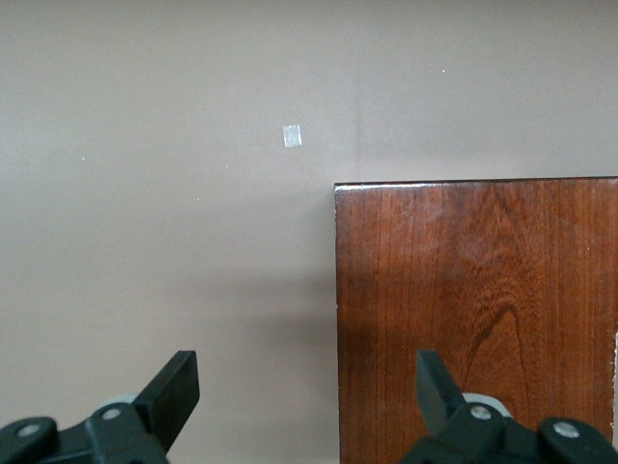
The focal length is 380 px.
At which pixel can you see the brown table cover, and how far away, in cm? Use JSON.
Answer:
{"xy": [463, 280], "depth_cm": 34.0}

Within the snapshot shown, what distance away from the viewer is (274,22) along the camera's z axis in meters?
0.522

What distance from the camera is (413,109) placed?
526 millimetres

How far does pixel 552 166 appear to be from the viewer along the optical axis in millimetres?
525

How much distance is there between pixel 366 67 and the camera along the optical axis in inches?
20.57

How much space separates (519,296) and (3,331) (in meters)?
0.732

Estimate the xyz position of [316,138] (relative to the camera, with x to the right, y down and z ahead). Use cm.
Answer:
(0.6, -14.0, 53.7)

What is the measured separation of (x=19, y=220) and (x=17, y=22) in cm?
28.7

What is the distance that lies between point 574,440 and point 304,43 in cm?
54.4

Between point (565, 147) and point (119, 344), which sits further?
point (119, 344)

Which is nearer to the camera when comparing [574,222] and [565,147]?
[574,222]

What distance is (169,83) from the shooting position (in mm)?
538

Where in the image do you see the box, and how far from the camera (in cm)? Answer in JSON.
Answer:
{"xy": [474, 310], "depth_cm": 34.2}

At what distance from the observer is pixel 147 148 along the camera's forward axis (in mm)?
550

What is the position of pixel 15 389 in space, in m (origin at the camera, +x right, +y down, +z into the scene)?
(-0.478, 0.247, 0.600)

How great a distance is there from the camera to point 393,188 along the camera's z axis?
33.3 cm

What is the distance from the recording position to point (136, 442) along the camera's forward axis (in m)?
0.090

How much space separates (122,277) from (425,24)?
0.576 m

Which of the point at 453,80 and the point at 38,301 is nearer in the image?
the point at 453,80
